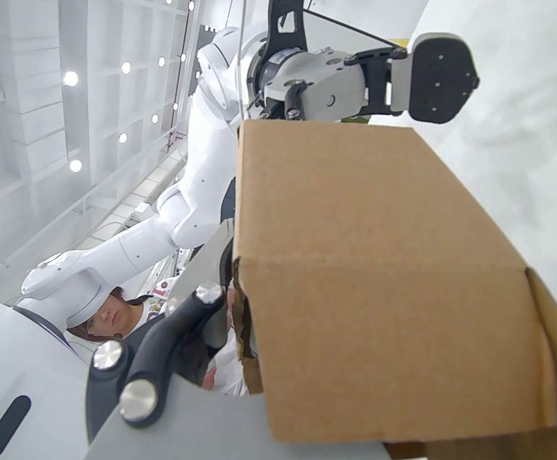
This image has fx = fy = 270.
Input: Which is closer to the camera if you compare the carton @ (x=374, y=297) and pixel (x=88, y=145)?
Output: the carton @ (x=374, y=297)
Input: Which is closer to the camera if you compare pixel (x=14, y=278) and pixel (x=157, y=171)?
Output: pixel (x=14, y=278)
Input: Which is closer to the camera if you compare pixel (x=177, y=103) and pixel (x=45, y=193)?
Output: pixel (x=45, y=193)
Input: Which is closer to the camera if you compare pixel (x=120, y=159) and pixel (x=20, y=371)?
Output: pixel (x=20, y=371)
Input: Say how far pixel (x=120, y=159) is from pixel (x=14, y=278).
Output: roughly 289 cm
